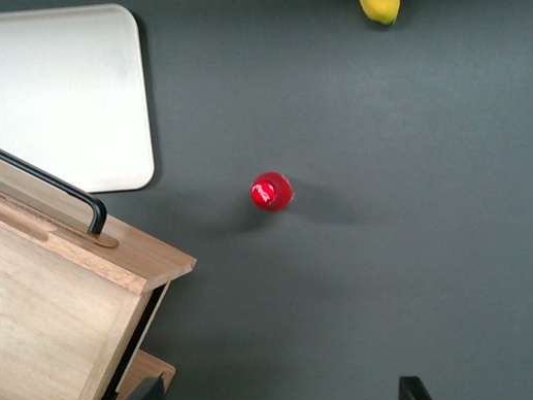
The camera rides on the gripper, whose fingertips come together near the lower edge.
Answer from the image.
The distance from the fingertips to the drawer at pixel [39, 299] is 358 mm.
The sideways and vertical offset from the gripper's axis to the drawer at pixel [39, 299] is 260 mm to the left and 31 mm down.
